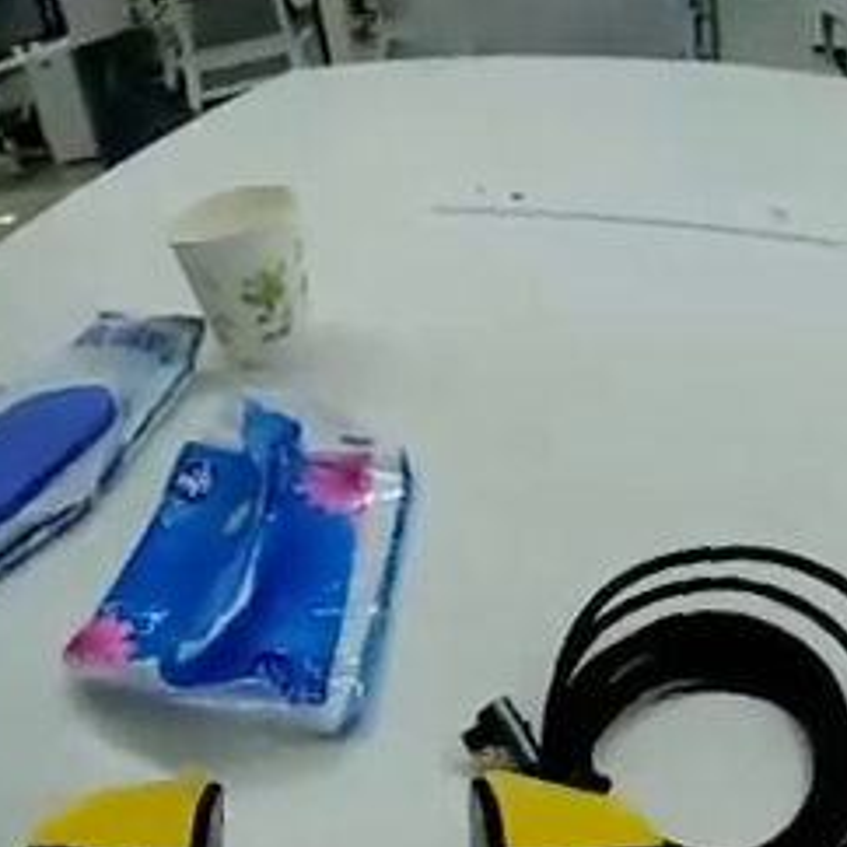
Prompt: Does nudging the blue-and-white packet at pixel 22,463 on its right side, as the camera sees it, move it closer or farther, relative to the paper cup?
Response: farther

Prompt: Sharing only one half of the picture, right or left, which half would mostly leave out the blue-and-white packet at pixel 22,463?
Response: right

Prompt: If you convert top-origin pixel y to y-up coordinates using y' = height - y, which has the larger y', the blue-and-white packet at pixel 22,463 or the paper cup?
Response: the paper cup

